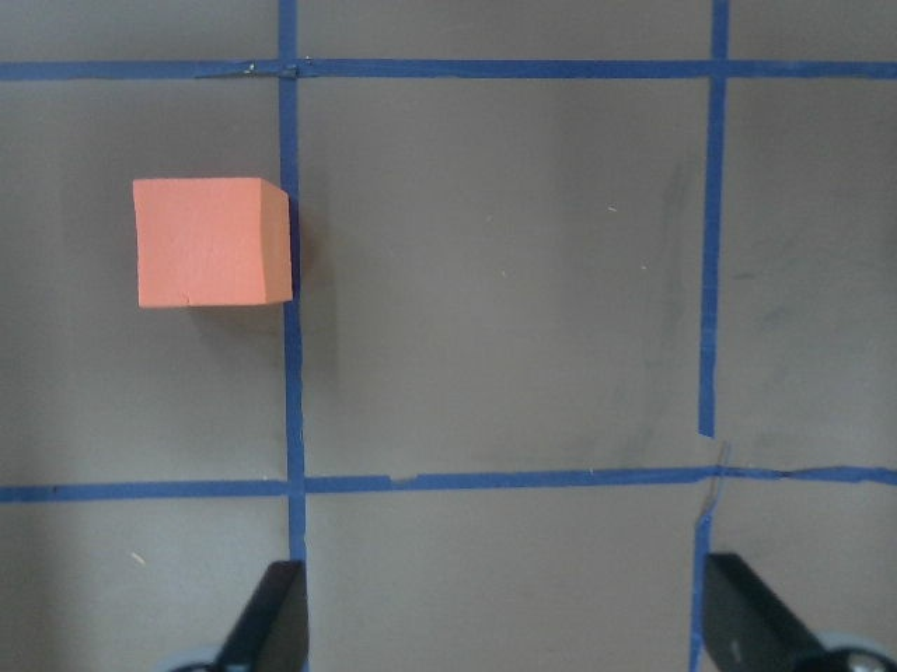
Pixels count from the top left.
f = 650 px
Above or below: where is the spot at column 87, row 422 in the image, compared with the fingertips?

above

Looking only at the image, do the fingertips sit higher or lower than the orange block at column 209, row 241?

lower

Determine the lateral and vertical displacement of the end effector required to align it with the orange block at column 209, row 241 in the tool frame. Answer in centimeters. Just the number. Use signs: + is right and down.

-12.7, -8.8

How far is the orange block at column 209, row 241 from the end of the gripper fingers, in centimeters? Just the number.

21.8

